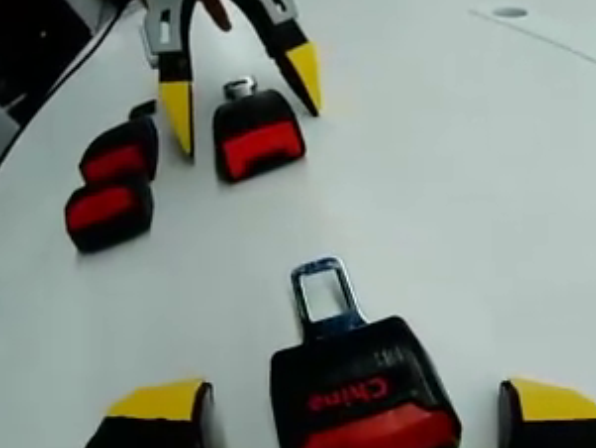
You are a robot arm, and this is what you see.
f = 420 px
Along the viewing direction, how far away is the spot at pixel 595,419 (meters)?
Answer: Roughly 0.069 m
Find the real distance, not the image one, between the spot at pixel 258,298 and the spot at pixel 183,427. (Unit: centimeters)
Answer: Roughly 10.0 cm
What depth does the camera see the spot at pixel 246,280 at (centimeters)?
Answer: Roughly 19.5 cm
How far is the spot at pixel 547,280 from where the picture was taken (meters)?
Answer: Roughly 0.151 m
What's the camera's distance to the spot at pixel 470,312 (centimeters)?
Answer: Roughly 15.2 cm
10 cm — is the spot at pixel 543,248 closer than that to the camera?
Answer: No
